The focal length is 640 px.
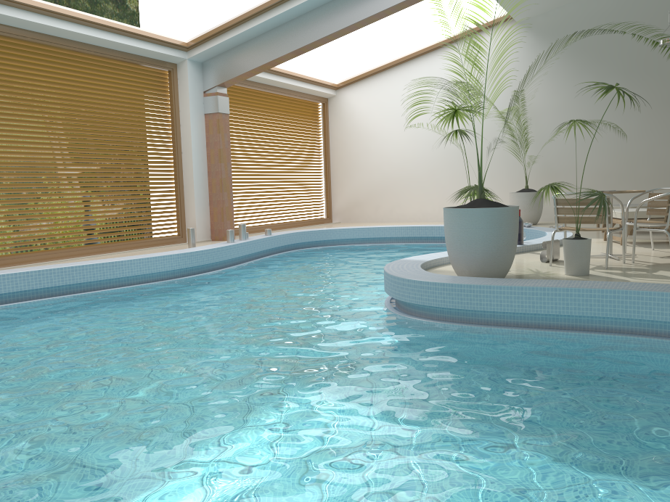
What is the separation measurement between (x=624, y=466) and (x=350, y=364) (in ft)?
6.18

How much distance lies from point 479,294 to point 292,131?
10262 mm

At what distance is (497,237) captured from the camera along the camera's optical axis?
541cm

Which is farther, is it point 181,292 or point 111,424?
point 181,292

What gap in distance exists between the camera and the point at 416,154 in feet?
47.9

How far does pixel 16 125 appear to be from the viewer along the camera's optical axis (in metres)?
8.46

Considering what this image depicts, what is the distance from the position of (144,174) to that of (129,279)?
10.1 feet

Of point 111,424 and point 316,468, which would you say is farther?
point 111,424

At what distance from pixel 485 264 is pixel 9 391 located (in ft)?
12.0

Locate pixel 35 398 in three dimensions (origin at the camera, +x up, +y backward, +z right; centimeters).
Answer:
(-82, -361, -167)

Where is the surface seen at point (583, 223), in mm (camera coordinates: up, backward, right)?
(275, -6293, 2448)

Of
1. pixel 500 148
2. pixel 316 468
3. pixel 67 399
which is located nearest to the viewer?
pixel 316 468

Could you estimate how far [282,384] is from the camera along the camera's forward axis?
371 centimetres

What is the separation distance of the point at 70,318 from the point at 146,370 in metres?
2.24

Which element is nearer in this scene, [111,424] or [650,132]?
[111,424]

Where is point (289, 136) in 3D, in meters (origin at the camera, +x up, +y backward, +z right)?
(2.60, -14.52, -1.03)

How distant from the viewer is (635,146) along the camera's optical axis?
12495 mm

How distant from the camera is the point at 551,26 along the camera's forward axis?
42.6 ft

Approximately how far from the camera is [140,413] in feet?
10.8

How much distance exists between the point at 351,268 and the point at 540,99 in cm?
685

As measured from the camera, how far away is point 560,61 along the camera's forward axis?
1297 centimetres

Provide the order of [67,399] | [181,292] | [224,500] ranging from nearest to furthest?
1. [224,500]
2. [67,399]
3. [181,292]

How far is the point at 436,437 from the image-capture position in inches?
112
